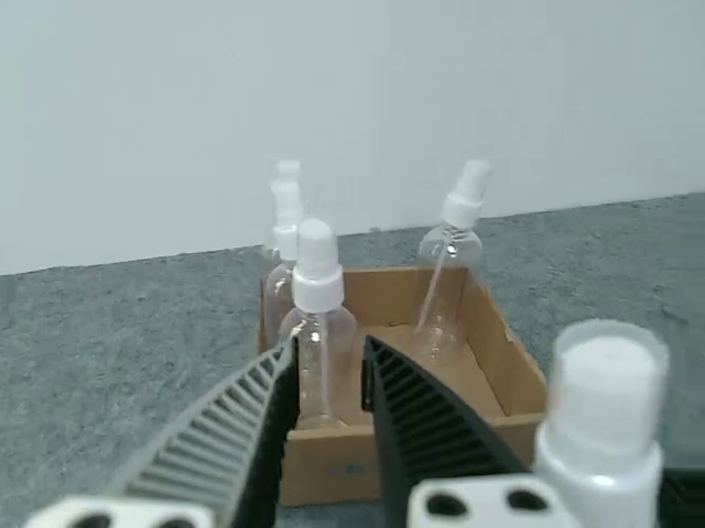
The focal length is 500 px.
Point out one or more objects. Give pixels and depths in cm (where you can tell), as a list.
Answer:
- capped bottle (605, 422)
- white wall (353, 89): 50.4 cm

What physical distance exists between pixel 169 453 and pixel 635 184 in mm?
680

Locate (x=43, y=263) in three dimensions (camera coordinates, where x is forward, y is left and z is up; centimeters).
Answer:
(54.3, 33.4, 0.4)

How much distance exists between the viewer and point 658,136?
59.3 centimetres

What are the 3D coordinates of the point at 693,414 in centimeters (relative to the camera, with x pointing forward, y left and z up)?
(35.1, -24.3, -10.4)

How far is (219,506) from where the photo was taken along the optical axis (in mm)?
77

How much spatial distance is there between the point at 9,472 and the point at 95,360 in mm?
106

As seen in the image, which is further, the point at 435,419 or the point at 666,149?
the point at 666,149

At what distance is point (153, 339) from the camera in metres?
0.435

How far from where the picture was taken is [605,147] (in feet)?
1.936

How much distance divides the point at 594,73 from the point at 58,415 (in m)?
0.600

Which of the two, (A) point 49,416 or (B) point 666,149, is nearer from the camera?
(A) point 49,416

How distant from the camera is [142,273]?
515 mm

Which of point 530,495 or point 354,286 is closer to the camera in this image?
point 530,495

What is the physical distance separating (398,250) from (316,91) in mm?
187

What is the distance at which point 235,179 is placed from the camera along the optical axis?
532mm

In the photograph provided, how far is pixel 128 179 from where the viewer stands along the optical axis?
0.513 metres

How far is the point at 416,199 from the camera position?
0.587m
